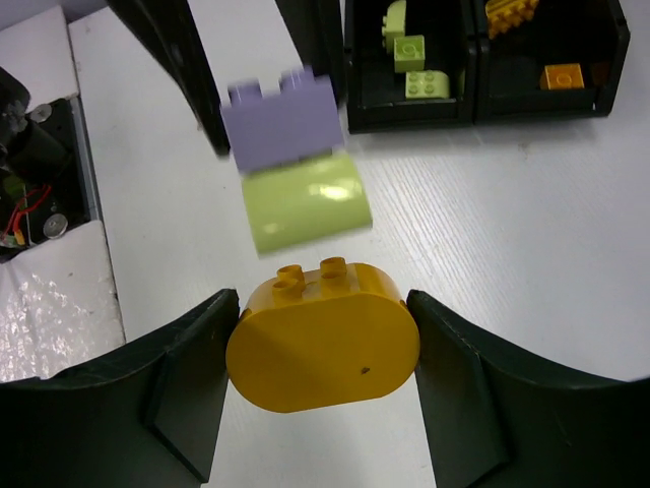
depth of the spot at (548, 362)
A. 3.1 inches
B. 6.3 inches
A
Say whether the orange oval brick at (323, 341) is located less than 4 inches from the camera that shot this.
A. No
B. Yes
A
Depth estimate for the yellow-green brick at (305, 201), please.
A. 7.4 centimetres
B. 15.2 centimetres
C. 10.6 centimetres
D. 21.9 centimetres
C
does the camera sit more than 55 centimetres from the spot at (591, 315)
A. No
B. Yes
A
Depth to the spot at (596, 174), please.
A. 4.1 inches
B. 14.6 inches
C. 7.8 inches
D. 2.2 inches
B
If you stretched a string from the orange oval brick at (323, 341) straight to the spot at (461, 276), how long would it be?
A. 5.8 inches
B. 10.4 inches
B
